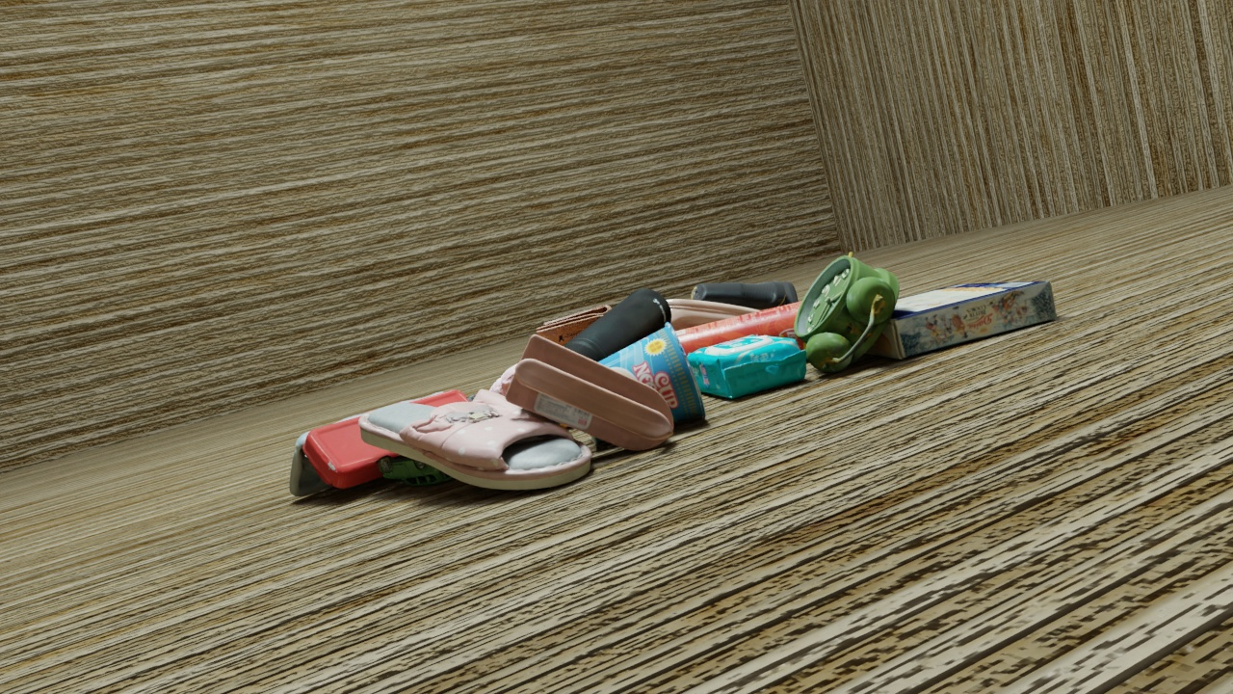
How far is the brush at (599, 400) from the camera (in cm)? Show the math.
Opposite edges: (515, 368), (673, 432)
Real size across the line of sight ≈ 14.6 cm
Apparent size = √((673 - 515)² + (432 - 368)²) = 170 px
Focal length ≈ 880 px
Distance from the camera = focal length × real size / apparent size = 880 × 14.6 / 170 = 75.6 cm
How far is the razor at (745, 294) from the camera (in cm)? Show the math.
Opposite edges: (691, 295), (798, 296)
Real size across the line of sight ≈ 16.1 cm
Apparent size = √((798 - 691)² + (296 - 295)²) = 107 px
Distance from the camera = focal length × real size / apparent size = 880 × 16.1 / 107 = 132.4 cm
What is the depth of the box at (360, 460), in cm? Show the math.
Opposite edges: (294, 449), (467, 399)
Real size across the line of sight ≈ 19.5 cm
Apparent size = √((467 - 294)² + (449 - 399)²) = 180 px
Distance from the camera = focal length × real size / apparent size = 880 × 19.5 / 180 = 95.3 cm
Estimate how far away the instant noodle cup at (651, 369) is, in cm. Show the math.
Opposite edges: (644, 337), (691, 423)
Real size across the line of sight ≈ 9.4 cm
Apparent size = √((691 - 644)² + (423 - 337)²) = 98 px
Distance from the camera = focal length × real size / apparent size = 880 × 9.4 / 98 = 84.4 cm
